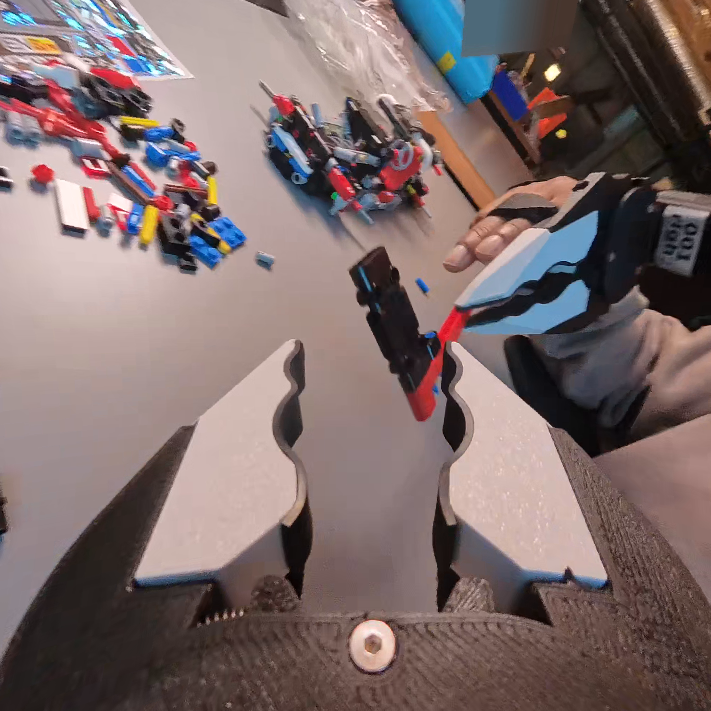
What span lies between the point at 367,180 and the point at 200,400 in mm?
273

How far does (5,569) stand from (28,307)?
81 millimetres

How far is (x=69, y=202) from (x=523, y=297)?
0.226 meters

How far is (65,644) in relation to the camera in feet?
0.174

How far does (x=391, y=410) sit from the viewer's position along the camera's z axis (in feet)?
0.789

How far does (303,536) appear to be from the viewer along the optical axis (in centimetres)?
7.2

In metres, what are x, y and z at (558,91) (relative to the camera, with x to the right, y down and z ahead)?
(2.565, -3.265, 4.964)

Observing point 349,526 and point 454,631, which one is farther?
point 349,526

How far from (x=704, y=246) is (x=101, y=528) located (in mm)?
312

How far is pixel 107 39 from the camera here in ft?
0.785

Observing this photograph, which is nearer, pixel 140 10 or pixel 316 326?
pixel 316 326

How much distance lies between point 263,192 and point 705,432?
15.75 inches

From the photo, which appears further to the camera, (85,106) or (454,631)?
(85,106)

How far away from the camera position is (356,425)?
0.212 metres

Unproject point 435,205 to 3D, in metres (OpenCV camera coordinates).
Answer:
(0.110, -0.199, 0.533)

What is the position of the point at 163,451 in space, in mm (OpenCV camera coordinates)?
(-42, 22, 86)

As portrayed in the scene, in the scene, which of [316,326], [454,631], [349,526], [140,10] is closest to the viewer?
[454,631]

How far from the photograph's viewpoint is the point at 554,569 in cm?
5.9

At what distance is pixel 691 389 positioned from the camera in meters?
0.361

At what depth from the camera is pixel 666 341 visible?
402 millimetres

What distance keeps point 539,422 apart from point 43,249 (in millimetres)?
177

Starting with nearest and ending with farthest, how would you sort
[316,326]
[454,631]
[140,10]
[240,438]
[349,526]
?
1. [454,631]
2. [240,438]
3. [349,526]
4. [316,326]
5. [140,10]

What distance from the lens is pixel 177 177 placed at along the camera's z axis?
0.220 metres
